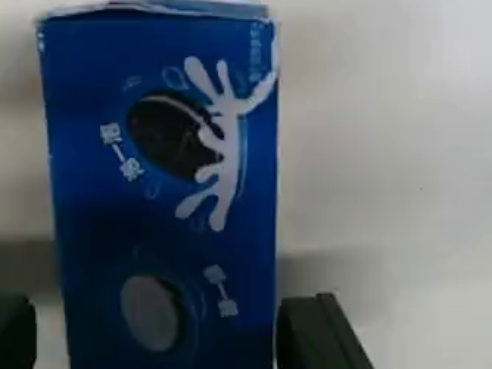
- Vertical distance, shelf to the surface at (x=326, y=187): 0.0 centimeters
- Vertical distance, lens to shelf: 18.6 centimeters
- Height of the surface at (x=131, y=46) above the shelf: 6.3 centimeters
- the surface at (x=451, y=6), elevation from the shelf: 0.0 centimeters
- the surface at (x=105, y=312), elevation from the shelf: 6.2 centimeters
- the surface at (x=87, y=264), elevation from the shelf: 6.2 centimeters
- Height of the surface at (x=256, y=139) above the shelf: 6.5 centimeters
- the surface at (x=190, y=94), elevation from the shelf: 6.4 centimeters
